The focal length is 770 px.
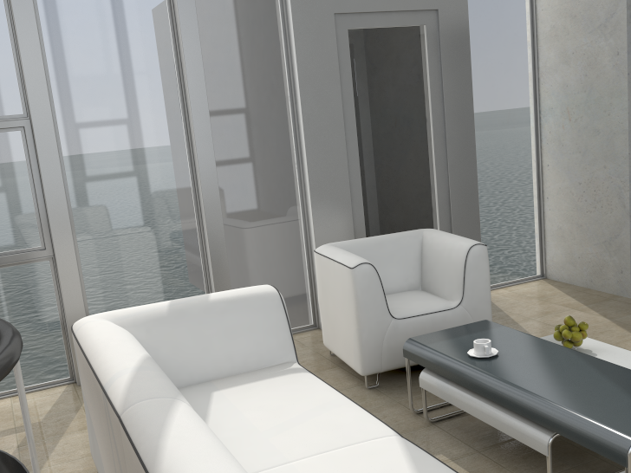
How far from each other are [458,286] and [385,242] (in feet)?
1.94

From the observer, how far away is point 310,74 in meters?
5.06

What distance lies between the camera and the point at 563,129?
5709 mm

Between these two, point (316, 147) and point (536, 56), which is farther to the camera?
point (536, 56)

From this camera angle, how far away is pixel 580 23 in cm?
540

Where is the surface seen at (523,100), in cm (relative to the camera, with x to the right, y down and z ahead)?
(159, -105, 589)

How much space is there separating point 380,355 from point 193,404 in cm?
129

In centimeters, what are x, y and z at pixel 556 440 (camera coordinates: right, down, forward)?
(105, 89, 328)

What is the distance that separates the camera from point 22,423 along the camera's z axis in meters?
4.16

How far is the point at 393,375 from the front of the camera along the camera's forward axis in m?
4.29

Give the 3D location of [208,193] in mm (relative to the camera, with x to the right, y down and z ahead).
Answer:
(-671, -268, 4873)

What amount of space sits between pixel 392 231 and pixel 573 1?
6.77 ft

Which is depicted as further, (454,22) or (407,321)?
(454,22)

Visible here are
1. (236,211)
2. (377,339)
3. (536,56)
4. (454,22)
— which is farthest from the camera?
(536,56)

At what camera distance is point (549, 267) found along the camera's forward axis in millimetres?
6076

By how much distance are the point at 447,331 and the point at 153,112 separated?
232cm

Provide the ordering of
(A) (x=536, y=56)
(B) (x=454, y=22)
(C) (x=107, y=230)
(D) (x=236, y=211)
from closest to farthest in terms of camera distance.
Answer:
(C) (x=107, y=230) → (D) (x=236, y=211) → (B) (x=454, y=22) → (A) (x=536, y=56)

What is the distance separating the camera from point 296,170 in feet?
17.1

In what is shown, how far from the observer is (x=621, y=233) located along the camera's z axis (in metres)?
5.32

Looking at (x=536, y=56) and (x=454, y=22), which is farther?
(x=536, y=56)

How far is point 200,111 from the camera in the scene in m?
4.80

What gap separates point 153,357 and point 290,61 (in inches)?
97.3

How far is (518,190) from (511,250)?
18.8 inches
